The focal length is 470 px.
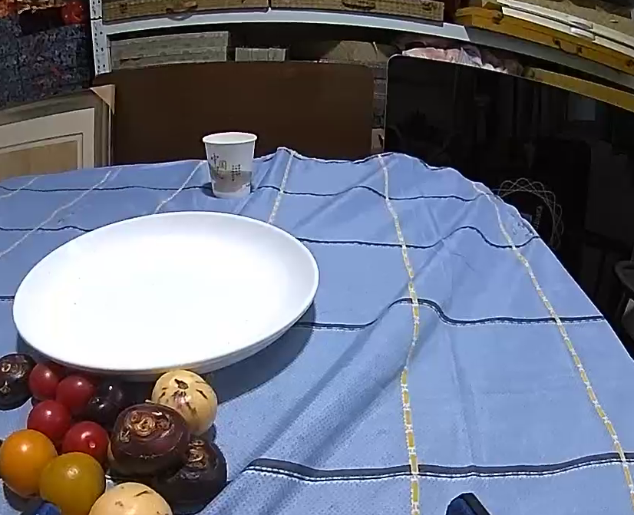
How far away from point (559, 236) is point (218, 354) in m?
1.527

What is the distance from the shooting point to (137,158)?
1.479m

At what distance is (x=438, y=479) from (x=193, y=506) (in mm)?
142

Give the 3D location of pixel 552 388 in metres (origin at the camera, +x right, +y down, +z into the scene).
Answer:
(0.184, 0.090, 0.322)

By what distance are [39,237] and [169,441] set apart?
439mm

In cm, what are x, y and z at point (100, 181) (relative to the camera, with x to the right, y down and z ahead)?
(-35.3, -14.2, 73.1)

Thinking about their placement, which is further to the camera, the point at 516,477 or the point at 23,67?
the point at 23,67

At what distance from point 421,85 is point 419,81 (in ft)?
0.041

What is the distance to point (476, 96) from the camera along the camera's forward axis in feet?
4.407

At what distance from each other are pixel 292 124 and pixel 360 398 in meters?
1.286

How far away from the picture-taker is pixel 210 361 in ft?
0.925

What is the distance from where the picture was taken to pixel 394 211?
0.634 metres

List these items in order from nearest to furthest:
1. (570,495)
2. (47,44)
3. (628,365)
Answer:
(570,495)
(628,365)
(47,44)

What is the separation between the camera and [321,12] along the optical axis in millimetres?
1354

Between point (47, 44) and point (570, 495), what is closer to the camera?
point (570, 495)

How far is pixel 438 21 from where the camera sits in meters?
1.349

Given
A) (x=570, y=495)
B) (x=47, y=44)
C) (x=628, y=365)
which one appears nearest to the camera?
(x=570, y=495)

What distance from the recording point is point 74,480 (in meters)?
0.194

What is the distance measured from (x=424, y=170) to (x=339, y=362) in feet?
1.791

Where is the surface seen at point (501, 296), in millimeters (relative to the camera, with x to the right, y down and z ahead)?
(180, 31, 437)

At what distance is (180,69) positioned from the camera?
1403 millimetres

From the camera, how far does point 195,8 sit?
4.335ft
